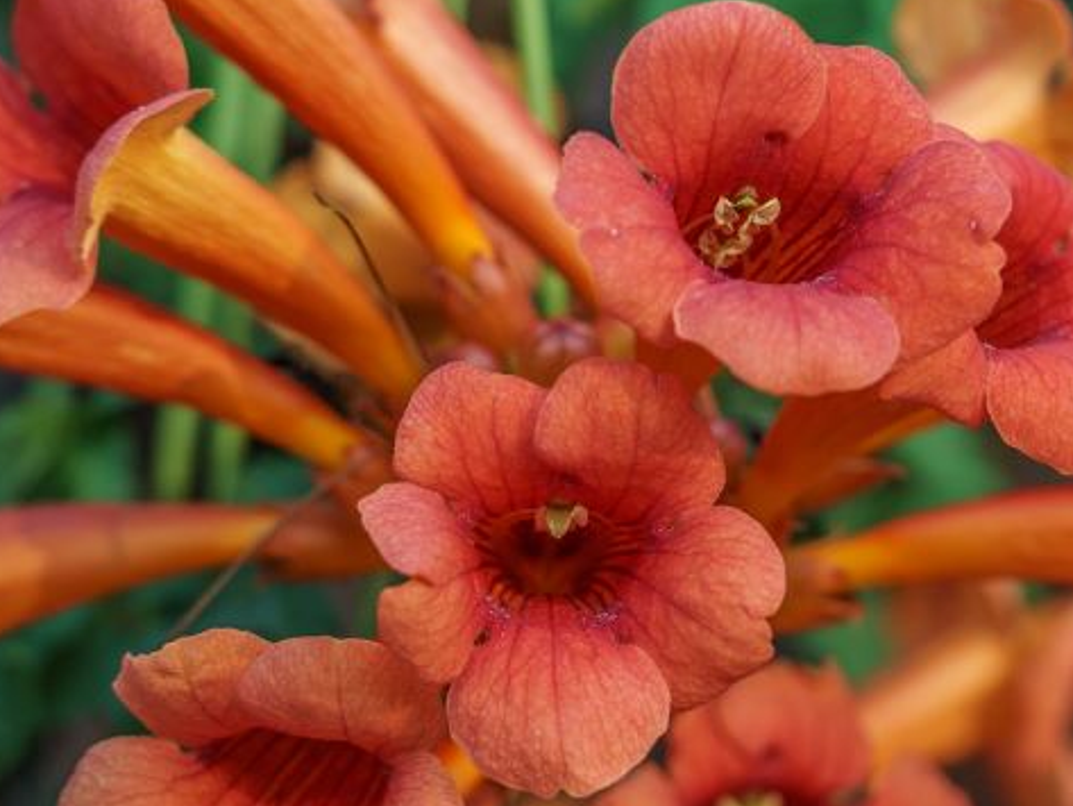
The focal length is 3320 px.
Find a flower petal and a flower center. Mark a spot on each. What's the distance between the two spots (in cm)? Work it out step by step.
Flower petal: pixel (556, 702), depth ≈ 35.0 cm
Flower center: pixel (556, 555), depth ≈ 37.4 cm
Gap across the image ≈ 1.5 cm
Depth gap = 37.4 − 35.0 = 2.4 cm
Total distance = √(gap across the image² + depth gap²) = √(1.5² + 2.4²) = 2.8 cm
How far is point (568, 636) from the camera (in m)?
0.356
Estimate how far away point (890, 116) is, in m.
0.366
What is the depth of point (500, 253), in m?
0.417
